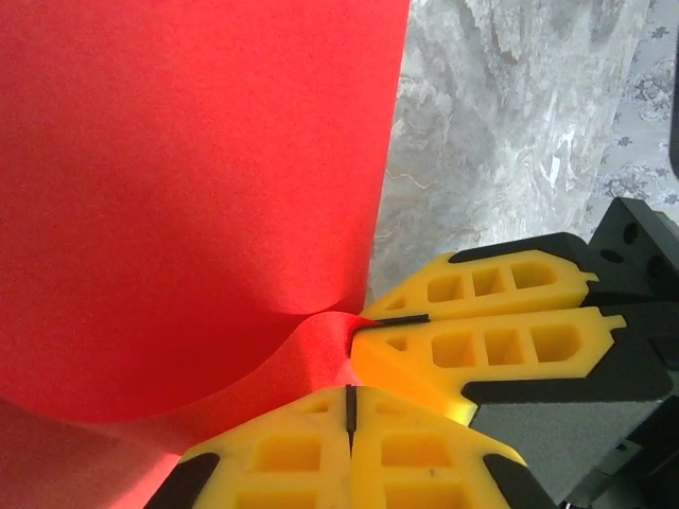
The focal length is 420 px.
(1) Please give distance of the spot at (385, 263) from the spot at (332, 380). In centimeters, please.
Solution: Just about 4.2 cm.
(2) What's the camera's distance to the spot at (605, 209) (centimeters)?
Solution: Its depth is about 51.5 cm.
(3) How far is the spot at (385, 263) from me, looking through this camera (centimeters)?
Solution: I'd say 13.6 cm.
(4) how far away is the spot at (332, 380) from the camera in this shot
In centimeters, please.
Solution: The camera is 11.4 cm from the spot at (332, 380).
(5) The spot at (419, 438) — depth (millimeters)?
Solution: The spot at (419, 438) sits about 71 mm away.
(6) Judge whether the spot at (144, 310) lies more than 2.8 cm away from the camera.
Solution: Yes
